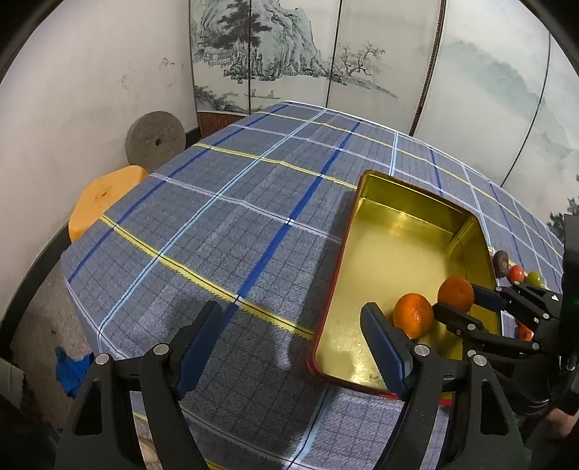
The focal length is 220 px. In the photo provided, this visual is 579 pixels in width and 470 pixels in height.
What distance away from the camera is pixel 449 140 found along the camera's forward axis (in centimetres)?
66.2

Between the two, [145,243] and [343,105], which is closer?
[145,243]

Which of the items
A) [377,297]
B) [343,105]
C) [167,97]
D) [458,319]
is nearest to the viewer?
[458,319]

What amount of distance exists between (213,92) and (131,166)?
0.99m

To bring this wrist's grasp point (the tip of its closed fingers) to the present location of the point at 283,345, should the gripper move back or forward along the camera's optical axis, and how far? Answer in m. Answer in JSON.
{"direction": "forward", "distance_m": 0.037}

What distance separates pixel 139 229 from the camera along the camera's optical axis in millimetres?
230

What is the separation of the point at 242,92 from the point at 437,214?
136.0 cm

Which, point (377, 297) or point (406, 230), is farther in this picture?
point (406, 230)

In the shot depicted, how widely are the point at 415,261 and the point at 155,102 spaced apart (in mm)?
1653

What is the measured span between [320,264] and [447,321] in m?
0.14

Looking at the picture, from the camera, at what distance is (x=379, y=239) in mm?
244

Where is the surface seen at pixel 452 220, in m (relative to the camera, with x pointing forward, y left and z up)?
(0.246, -0.224, 0.033)

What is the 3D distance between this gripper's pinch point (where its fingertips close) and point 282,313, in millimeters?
60

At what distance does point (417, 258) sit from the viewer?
0.23 meters

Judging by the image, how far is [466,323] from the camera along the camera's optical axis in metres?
0.13

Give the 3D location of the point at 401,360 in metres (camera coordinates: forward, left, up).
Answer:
(0.067, -0.042, -0.043)

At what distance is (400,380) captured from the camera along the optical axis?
0.206 ft

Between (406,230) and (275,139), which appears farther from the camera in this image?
(275,139)

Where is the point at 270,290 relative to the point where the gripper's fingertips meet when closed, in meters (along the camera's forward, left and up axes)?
(0.067, 0.017, -0.007)

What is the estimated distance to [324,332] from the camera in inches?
6.85

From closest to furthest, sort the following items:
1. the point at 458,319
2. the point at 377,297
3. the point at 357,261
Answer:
the point at 458,319 < the point at 377,297 < the point at 357,261

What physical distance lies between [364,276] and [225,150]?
1.005ft

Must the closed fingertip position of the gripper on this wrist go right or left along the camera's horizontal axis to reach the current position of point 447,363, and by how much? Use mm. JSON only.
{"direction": "right", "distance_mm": 63}

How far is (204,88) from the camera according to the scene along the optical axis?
3.919 feet

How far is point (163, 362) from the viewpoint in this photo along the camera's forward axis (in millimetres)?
63

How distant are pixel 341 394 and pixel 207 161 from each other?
36.1cm

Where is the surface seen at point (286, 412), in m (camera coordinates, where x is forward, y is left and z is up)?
(0.130, 0.002, -0.124)
